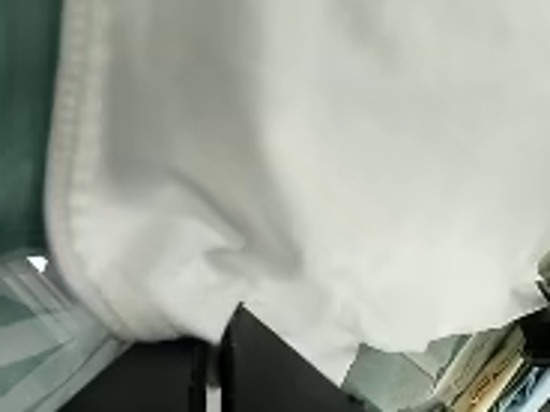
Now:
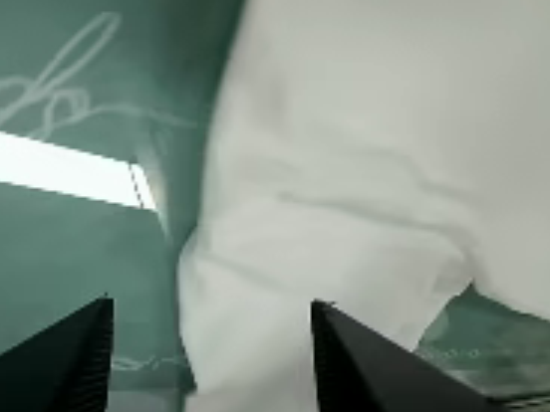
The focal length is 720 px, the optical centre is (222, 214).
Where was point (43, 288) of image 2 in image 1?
out of view
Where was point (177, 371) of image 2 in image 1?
out of view
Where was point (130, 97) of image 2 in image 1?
out of view
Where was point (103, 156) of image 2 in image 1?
out of view
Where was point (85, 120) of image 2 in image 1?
out of view
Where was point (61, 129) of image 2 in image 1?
out of view
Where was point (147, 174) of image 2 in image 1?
out of view
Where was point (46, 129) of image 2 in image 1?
out of view
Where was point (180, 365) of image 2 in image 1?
out of view
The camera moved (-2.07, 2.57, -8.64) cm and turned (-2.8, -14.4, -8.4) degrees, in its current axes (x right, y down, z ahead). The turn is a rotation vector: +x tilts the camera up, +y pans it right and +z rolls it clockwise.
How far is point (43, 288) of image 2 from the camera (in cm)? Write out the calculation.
Same point in image 1: out of view, so can't triangulate
Depth ≈ 23.6 cm
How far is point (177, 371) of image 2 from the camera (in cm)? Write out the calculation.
Same point in image 1: out of view, so can't triangulate
Depth ≈ 31.7 cm
